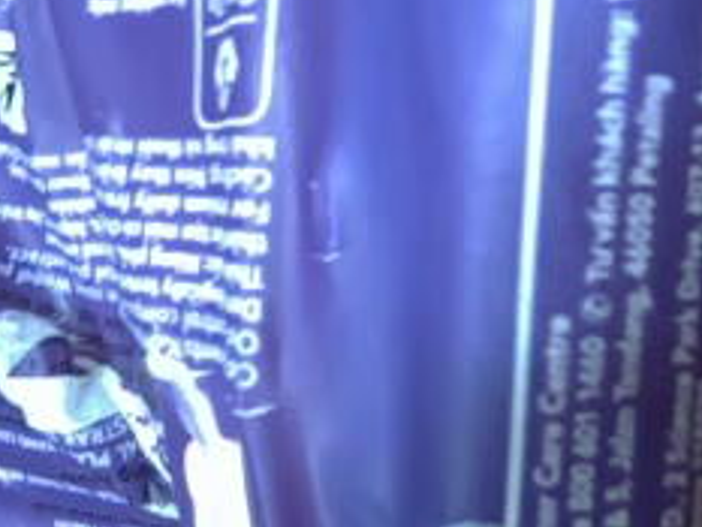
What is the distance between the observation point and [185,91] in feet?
0.28

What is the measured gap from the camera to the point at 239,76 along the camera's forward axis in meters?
0.08

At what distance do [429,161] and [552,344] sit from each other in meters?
0.01

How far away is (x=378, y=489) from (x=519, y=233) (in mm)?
21

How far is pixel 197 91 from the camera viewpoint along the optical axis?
3.33 inches

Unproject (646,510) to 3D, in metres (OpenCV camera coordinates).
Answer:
(0.020, 0.016, 0.063)

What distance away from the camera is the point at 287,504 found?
75 millimetres

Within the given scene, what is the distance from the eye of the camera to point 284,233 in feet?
0.25

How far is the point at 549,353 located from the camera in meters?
0.06

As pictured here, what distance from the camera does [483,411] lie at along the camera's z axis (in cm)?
6.4

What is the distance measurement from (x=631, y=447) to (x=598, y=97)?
23 millimetres

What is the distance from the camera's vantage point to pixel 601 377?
0.06 meters

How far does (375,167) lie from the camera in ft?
0.23

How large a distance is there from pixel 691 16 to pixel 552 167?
13 mm

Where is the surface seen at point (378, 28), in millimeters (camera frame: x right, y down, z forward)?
(2, -17, 69)

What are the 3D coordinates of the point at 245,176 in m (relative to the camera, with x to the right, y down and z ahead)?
(-0.008, -0.007, 0.080)
